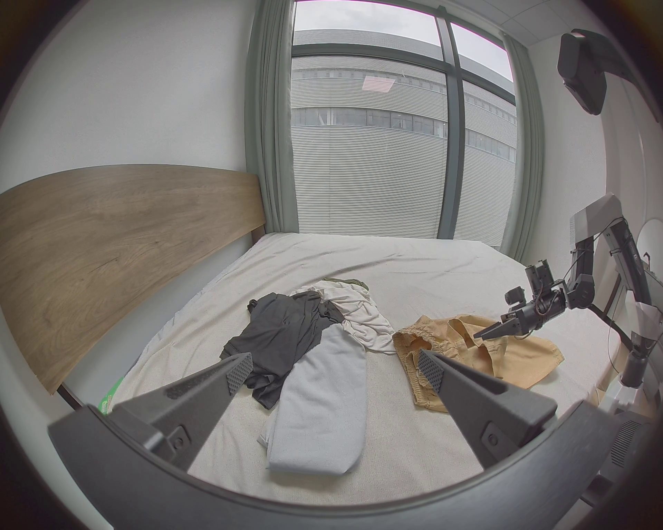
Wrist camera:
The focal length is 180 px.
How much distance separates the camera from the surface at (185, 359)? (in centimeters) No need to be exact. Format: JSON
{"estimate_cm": 32}
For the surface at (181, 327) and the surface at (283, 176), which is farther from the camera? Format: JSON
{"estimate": "surface at (283, 176)"}
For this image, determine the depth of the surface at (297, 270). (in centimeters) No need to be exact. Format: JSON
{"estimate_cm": 79}
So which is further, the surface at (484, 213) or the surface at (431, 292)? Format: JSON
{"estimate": "surface at (484, 213)"}
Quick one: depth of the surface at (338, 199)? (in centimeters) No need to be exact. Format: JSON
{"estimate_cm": 145}
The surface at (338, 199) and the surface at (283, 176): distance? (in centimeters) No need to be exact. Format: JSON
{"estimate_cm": 48}
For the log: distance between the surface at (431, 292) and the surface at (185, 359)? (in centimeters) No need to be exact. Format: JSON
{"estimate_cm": 81}
